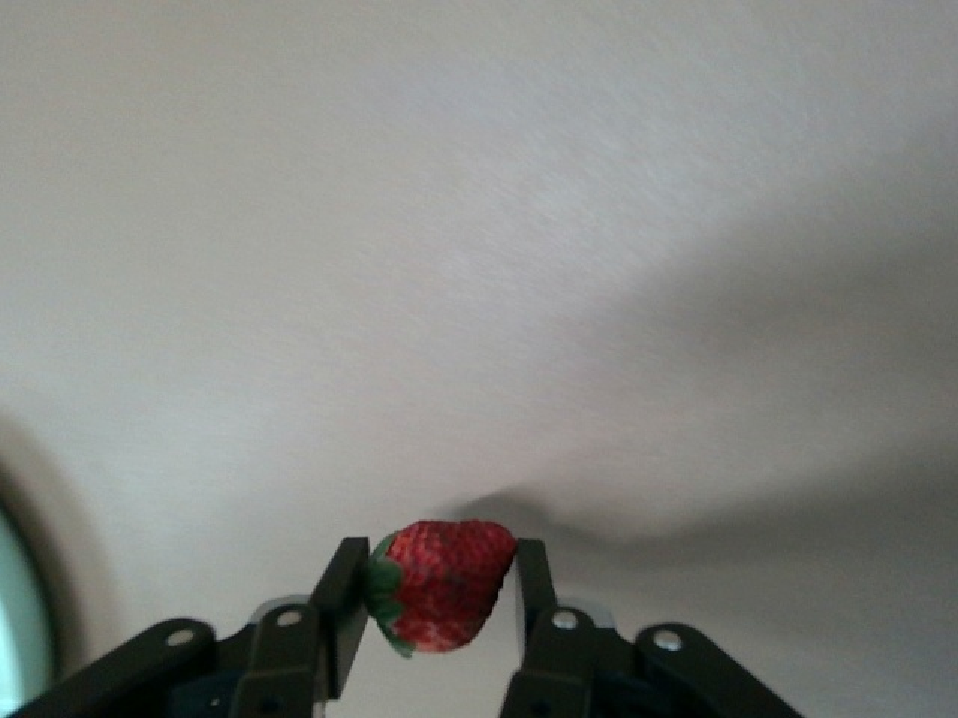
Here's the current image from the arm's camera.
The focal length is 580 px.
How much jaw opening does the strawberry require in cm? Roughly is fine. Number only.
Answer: 3
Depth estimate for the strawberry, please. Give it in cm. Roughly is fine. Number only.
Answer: 14
